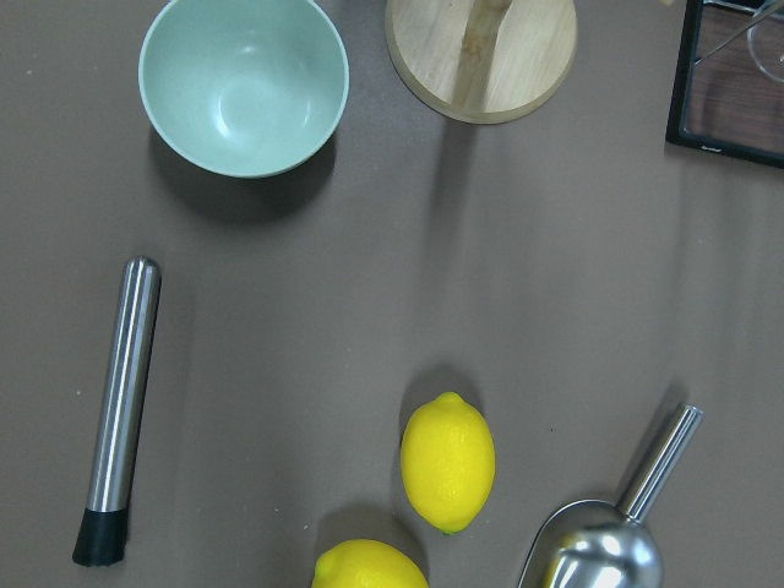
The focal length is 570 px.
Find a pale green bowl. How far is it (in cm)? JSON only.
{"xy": [243, 79], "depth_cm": 41.6}
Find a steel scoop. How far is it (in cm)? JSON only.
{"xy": [594, 544], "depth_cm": 40.7}
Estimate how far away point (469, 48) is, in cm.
43.0
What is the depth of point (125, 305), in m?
0.39
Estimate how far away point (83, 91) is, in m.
0.41
